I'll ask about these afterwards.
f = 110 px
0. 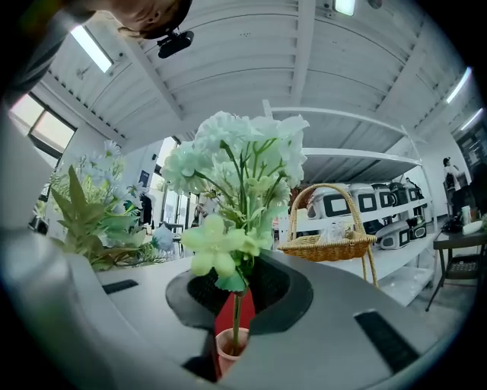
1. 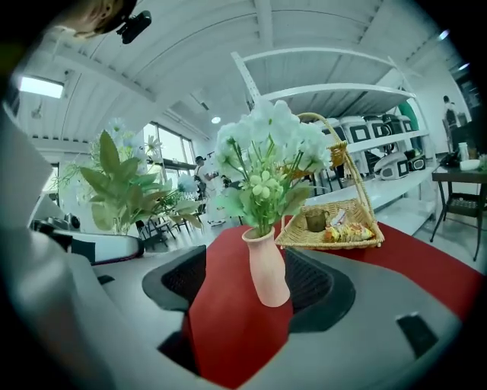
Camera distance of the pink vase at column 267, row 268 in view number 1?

about 0.14 m

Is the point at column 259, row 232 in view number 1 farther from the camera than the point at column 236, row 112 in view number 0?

no

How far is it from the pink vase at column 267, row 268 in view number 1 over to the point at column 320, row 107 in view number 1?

about 1.18 m

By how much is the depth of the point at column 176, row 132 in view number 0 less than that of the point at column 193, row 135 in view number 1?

4.42 m

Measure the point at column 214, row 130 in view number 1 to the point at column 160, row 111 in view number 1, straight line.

about 5.13 m

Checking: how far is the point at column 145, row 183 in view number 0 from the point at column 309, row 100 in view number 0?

about 4.24 m

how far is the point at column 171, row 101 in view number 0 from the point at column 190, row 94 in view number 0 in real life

about 0.31 m

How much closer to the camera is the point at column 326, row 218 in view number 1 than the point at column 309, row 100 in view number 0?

1.12 m

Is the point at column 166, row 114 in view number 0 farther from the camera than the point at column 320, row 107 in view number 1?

yes

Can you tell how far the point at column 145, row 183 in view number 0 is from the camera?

about 2.70 m

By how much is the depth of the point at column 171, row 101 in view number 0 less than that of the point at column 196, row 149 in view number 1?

4.96 m

